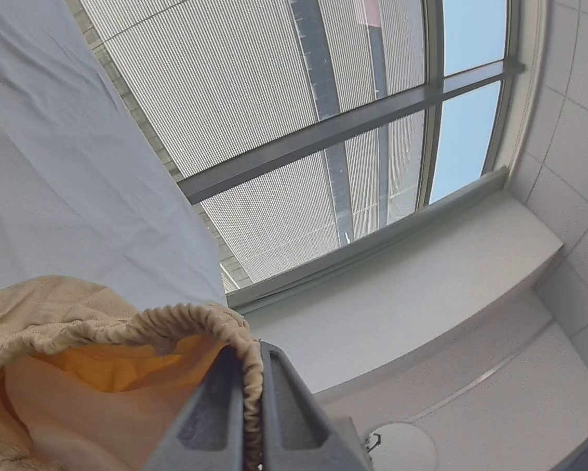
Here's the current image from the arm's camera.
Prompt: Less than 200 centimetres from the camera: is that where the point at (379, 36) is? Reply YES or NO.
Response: YES

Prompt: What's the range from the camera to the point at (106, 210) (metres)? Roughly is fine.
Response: It's 0.54 metres away.

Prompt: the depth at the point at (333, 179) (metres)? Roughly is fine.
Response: Its depth is about 1.64 metres.

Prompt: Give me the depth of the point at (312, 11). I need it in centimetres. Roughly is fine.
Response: I'd say 98 centimetres.

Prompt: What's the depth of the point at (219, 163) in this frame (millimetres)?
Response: I'd estimate 1388 millimetres.

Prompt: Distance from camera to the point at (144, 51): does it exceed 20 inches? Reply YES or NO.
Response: YES

